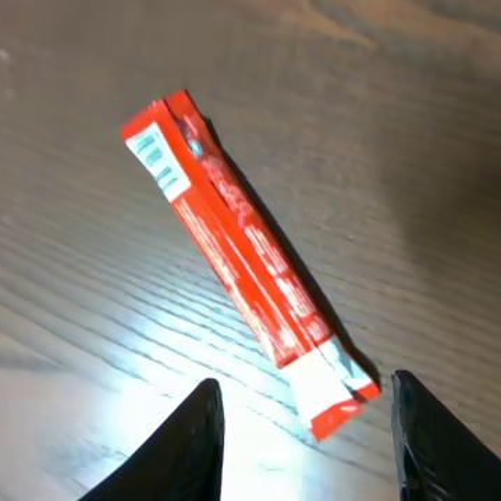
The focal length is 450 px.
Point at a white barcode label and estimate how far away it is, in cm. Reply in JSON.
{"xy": [149, 145], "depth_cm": 19.4}
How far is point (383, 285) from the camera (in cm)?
18.6
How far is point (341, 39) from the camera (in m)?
0.18
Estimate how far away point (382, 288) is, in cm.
18.6
